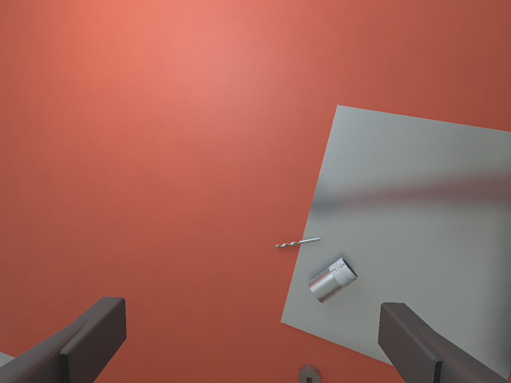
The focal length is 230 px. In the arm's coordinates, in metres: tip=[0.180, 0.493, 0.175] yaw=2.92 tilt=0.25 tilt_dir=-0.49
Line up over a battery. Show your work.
Battery: at (332, 280)
Spot straight below the gripper: (295, 222)
Gap right in the picture ≈ 0.053 m
Gap up in the picture ≈ -0.071 m
Picture right, in the arm's axes = (cos(yaw), sin(yaw)) = (cos(2.92), sin(2.92)) = (-0.976, 0.220)
Picture up, in the arm's axes = (-sin(yaw), cos(yaw)) = (-0.220, -0.976)
Move = gap right × picture right + gap up × picture up = 0.053 × (-0.976, 0.220) + (-0.071) × (-0.220, -0.976) = (-0.036, 0.081) m
Target = tip + move = (0.180, 0.493) + (-0.036, 0.081) = (0.144, 0.574) m
Distance to move = √((-0.036)² + 0.081²) = 0.089 m
Lined up already (within 0.02 m)? 0.089 ≥ 0.02, so no
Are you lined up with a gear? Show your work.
Gear: at (309, 374)
Spot straight below the gripper: (295, 222)
Gap right in the picture ≈ 0.026 m
Gap up in the picture ≈ -0.227 m
Picture right, in the arm's axes = (cos(yaw), sin(yaw)) = (cos(2.92), sin(2.92)) = (-0.976, 0.220)
Picture up, in the arm's axes = (-sin(yaw), cos(yaw)) = (-0.220, -0.976)
Move = gap right × picture right + gap up × picture up = 0.026 × (-0.976, 0.220) + (-0.227) × (-0.220, -0.976) = (0.025, 0.227) m
Target = tip + move = (0.180, 0.493) + (0.025, 0.227) = (0.205, 0.720) m
Distance to move = √(0.025² + 0.227²) = 0.228 m
Lined up (within 0.02 m)? 0.228 ≥ 0.02, so no
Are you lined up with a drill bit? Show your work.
Drill bit: at (299, 242)
Spot straight below the gripper: (295, 222)
Gap right in the picture ≈ 0.007 m
Gap up in the picture ≈ -0.029 m
Picture right, in the arm's axes = (cos(yaw), sin(yaw)) = (cos(2.92), sin(2.92)) = (-0.976, 0.220)
Picture up, in the arm's axes = (-sin(yaw), cos(yaw)) = (-0.220, -0.976)
Move = gap right × picture right + gap up × picture up = 0.007 × (-0.976, 0.220) + (-0.029) × (-0.220, -0.976) = (0.000, 0.030) m
Target = tip + move = (0.180, 0.493) + (0.000, 0.030) = (0.180, 0.523) m
Distance to move = √(0.000² + 0.030²) = 0.030 m
Lined up (within 0.02 m)? 0.030 ≥ 0.02, so no
